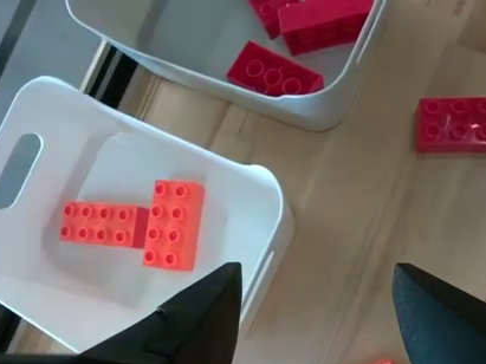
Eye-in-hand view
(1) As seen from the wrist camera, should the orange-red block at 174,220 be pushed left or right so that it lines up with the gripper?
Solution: right
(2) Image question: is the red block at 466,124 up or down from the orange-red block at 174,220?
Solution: up
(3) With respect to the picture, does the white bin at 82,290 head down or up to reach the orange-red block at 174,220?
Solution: up
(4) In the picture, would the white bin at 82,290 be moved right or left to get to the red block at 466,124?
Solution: right
